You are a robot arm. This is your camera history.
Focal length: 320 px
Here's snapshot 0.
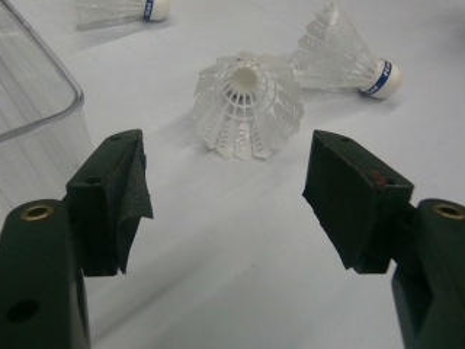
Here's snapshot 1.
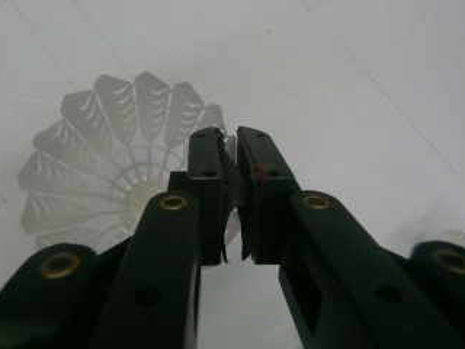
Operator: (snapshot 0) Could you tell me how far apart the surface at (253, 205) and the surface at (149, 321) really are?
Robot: 0.078 m
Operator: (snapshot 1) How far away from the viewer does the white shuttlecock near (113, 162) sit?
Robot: 0.162 m
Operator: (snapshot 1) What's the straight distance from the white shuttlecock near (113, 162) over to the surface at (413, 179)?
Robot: 0.171 m
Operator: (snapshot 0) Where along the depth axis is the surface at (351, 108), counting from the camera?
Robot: 0.240 m
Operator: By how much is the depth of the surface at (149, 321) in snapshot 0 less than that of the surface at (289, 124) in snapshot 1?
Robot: 0.055 m
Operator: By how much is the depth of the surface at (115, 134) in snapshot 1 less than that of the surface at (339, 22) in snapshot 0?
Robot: 0.045 m
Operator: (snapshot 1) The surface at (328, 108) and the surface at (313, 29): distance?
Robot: 0.055 m
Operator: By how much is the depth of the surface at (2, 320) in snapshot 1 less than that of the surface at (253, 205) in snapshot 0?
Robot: 0.129 m
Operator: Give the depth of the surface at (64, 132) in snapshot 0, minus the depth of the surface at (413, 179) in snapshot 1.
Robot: -0.097 m
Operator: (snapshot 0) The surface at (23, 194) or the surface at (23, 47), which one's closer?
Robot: the surface at (23, 194)
